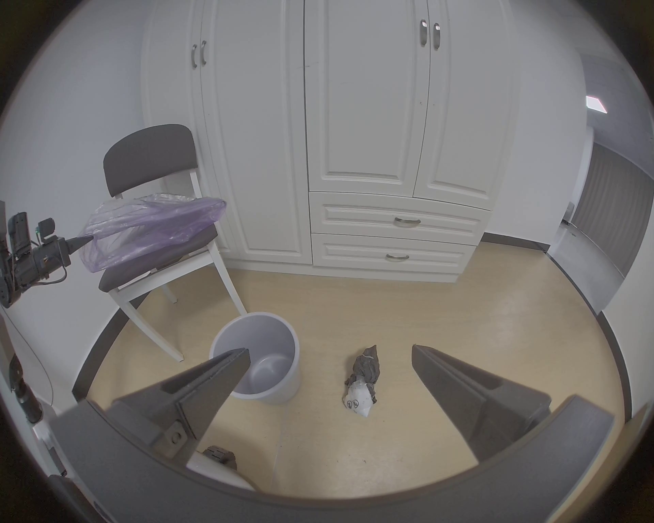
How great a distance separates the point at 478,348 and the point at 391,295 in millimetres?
463

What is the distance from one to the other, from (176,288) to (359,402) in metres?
1.081

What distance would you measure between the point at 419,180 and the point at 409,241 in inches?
10.42

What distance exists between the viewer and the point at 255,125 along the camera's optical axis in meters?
0.499

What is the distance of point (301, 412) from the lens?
438 millimetres

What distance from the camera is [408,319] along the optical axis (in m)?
0.705

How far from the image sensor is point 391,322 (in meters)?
0.695

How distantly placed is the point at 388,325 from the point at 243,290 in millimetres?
704

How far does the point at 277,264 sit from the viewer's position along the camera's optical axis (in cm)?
90.9

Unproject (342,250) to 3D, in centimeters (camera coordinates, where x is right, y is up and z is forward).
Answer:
(7.2, 5.2, 79.5)

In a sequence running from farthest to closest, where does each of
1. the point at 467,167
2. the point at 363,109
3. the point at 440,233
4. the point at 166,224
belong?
the point at 440,233, the point at 467,167, the point at 363,109, the point at 166,224

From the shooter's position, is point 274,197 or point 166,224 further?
point 274,197

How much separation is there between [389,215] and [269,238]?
541 millimetres

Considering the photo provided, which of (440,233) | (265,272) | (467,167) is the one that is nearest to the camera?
(467,167)

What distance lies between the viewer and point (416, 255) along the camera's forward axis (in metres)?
0.765

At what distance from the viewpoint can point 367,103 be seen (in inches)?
17.04

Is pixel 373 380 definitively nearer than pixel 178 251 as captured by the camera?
No

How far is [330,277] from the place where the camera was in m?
0.922

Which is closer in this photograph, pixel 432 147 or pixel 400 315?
pixel 432 147

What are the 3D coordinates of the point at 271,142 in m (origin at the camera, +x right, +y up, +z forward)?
(-0.196, 0.423, 0.535)

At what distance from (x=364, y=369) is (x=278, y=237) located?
24.85 inches

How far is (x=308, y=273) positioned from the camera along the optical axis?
927mm

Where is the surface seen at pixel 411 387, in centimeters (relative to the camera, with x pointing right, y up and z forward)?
(28.7, -42.3, 48.5)
